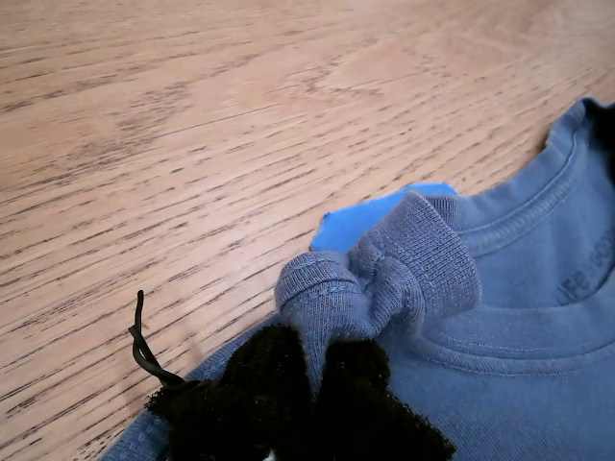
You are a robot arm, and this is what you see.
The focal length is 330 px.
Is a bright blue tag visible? Yes.
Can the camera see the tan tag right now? No.
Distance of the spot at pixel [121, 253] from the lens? Around 10.3 centimetres.
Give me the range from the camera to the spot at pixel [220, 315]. Maybe 10.0 centimetres.
